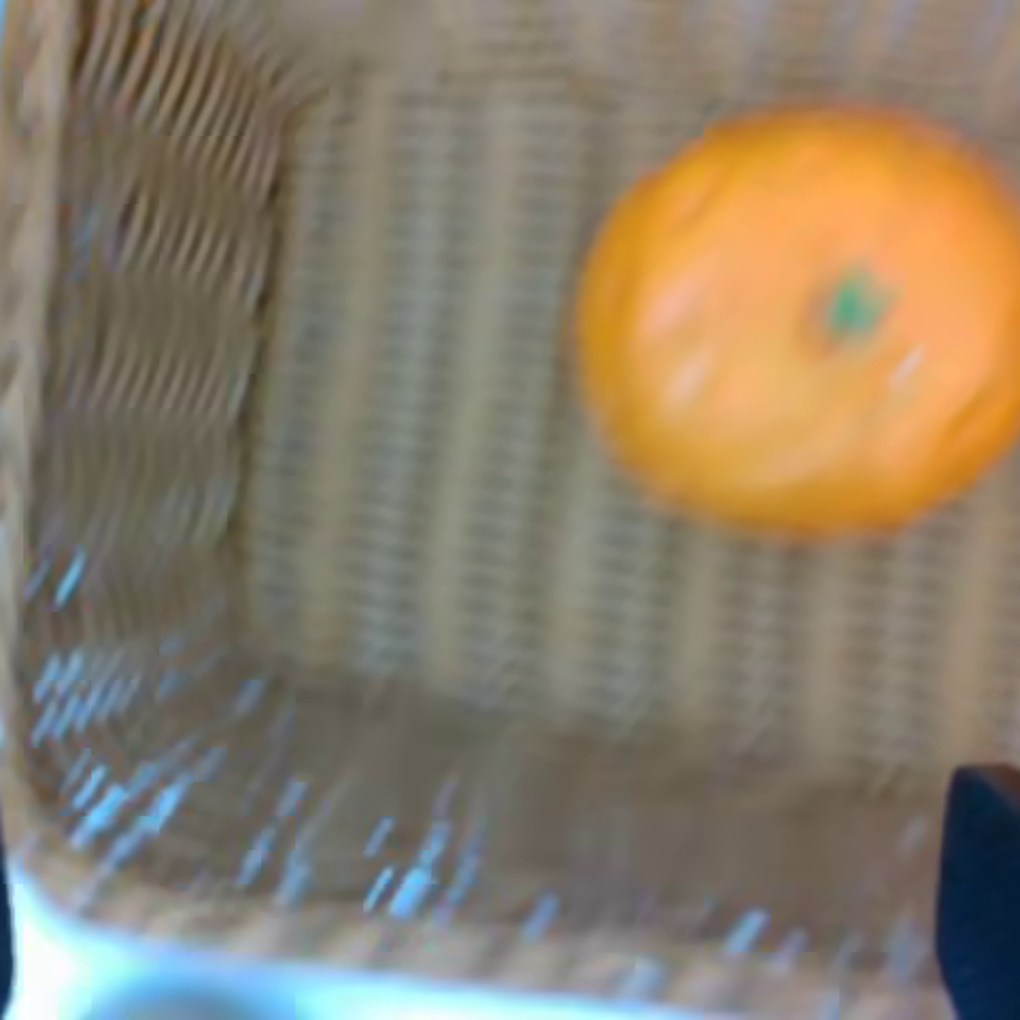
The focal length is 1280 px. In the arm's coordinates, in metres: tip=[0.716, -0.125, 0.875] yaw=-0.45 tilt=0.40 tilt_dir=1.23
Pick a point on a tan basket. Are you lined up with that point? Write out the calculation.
Tan basket: at (334, 668)
Where the gripper would land: (482, 678)
Offset right in the image ≈ -0.029 m
Offset up in the image ≈ 0.003 m
Image right, in the arm's axes = (cos(yaw), sin(yaw)) = (cos(-0.45), sin(-0.45)) = (0.900, -0.435)
Image up, in the arm's axes = (-sin(yaw), cos(yaw)) = (0.435, 0.900)
Move = offset right × image right + offset up × image up = -0.029 × (0.900, -0.435) + 0.003 × (0.435, 0.900) = (-0.025, 0.015) m
Goal = tip + move = (0.716, -0.125) + (-0.025, 0.015) = (0.691, -0.110) m
Length of the move = √((-0.025)² + 0.015²) = 0.029 m
Lined up (within 0.02 m)? 0.029 ≥ 0.02, so no
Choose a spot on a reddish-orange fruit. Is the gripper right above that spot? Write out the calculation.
Reddish-orange fruit: at (821, 298)
Where the gripper would land: (482, 678)
Offset right in the image ≈ 0.052 m
Offset up in the image ≈ 0.064 m
Image right, in the arm's axes = (cos(yaw), sin(yaw)) = (cos(-0.45), sin(-0.45)) = (0.900, -0.435)
Image up, in the arm's axes = (-sin(yaw), cos(yaw)) = (0.435, 0.900)
Move = offset right × image right + offset up × image up = 0.052 × (0.900, -0.435) + 0.064 × (0.435, 0.900) = (0.075, 0.035) m
Goal = tip + move = (0.716, -0.125) + (0.075, 0.035) = (0.791, -0.090) m
Length of the move = √(0.075² + 0.035²) = 0.083 m
Lined up (within 0.02 m)? 0.083 ≥ 0.02, so no
